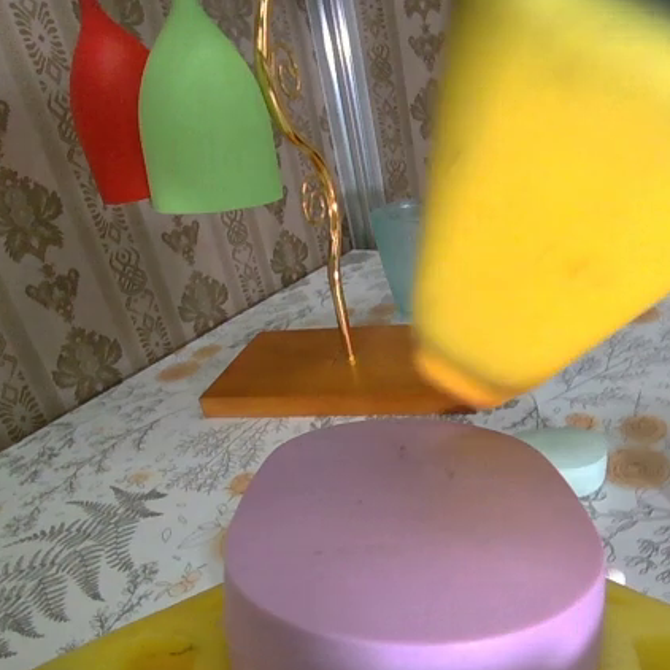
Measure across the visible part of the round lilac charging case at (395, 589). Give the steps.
Real size ~ 3.4 cm
Edge pixels: (226, 589), (604, 589)
Size in the image = 604 - 226 = 378 px
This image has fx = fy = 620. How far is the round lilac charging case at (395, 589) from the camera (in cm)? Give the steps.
Distance = focal length * real size / size in the image = 620 * 3.4 / 378 = 5.6 cm
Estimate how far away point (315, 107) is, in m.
0.76
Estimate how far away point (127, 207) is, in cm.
56.8
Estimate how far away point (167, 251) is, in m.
0.61
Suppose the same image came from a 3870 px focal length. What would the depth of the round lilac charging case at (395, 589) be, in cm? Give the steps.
Distance = focal length * real size / size in the image = 3870 * 3.4 / 378 = 34.8 cm
